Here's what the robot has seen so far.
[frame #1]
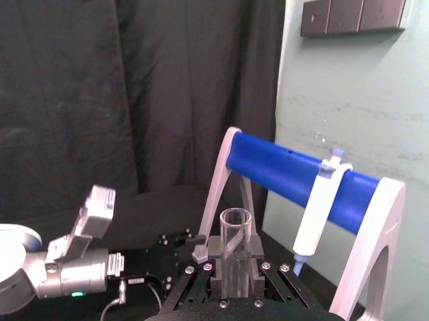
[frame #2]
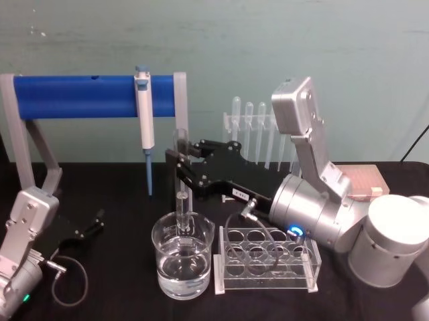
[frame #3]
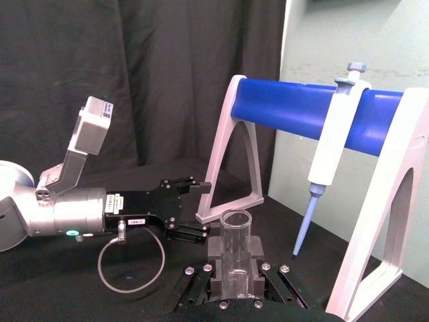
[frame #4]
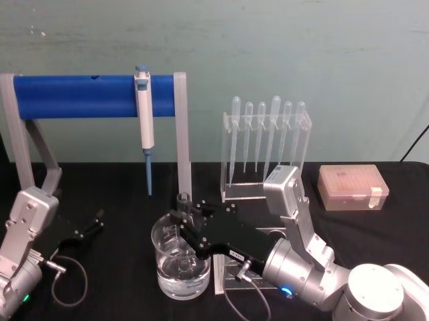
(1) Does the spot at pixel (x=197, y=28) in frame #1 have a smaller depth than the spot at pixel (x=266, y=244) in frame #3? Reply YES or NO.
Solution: NO
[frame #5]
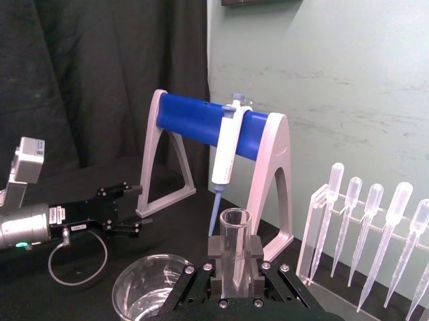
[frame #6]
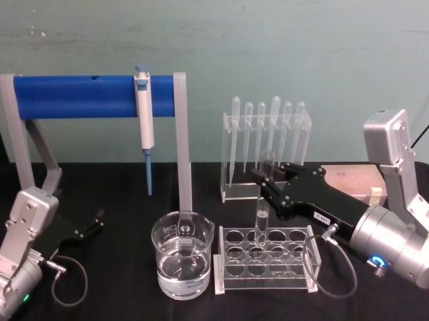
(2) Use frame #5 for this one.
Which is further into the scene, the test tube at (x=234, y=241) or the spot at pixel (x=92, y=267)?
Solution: the spot at pixel (x=92, y=267)
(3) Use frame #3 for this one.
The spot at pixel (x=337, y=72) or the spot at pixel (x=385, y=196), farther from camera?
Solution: the spot at pixel (x=337, y=72)
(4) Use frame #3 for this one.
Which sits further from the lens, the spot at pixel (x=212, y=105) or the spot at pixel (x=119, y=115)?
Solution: the spot at pixel (x=212, y=105)
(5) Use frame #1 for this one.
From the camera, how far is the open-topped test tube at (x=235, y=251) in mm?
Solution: around 136mm
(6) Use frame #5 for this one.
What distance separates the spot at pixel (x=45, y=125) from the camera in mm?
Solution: around 723mm
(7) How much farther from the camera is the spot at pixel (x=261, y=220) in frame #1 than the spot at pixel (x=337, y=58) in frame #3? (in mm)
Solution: 417mm
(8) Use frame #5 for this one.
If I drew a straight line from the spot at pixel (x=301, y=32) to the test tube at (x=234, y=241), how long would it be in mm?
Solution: around 716mm
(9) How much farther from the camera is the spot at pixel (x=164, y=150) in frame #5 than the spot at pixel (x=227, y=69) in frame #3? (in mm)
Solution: 206mm
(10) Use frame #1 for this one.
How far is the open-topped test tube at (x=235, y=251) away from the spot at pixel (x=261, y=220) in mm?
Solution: around 1047mm
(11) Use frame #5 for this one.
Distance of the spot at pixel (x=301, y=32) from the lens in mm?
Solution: around 698mm
